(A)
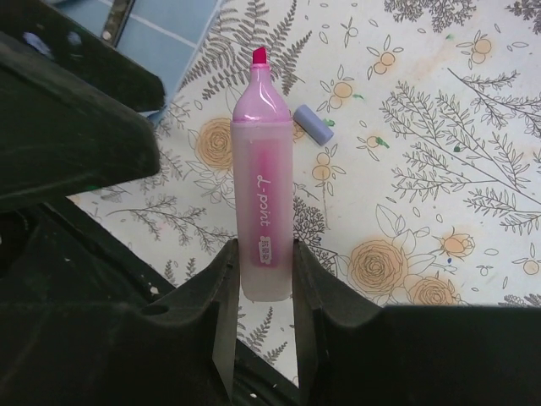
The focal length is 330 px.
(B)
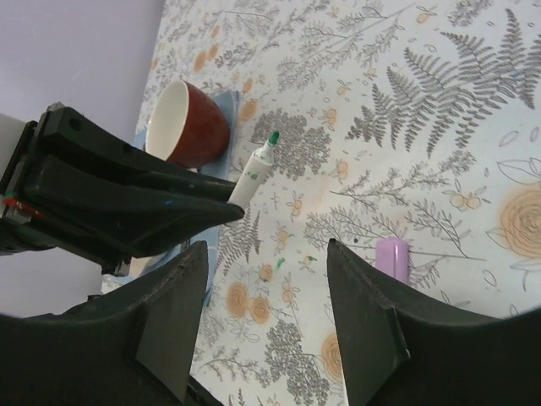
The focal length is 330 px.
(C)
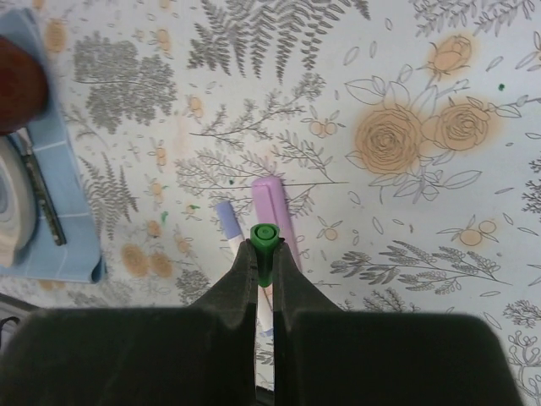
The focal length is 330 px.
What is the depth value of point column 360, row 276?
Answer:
about 24 cm
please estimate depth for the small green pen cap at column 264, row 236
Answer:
about 14 cm
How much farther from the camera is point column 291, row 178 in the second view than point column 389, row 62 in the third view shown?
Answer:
16 cm
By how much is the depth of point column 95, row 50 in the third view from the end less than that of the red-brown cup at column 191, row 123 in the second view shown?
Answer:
26 cm
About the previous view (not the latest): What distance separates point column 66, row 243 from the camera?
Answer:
about 20 cm
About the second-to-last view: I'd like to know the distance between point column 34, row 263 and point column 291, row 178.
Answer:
about 61 cm
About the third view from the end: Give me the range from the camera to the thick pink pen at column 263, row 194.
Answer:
about 13 cm
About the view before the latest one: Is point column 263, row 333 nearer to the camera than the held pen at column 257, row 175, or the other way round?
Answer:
the held pen at column 257, row 175
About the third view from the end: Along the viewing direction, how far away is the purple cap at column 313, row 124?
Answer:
about 23 cm
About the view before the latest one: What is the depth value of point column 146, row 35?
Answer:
about 78 cm
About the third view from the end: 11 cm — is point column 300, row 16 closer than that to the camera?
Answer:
no
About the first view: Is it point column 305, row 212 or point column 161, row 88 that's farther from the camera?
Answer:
point column 305, row 212
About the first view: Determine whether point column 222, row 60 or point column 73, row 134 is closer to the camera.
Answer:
point column 73, row 134
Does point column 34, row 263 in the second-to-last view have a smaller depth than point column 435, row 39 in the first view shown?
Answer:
no
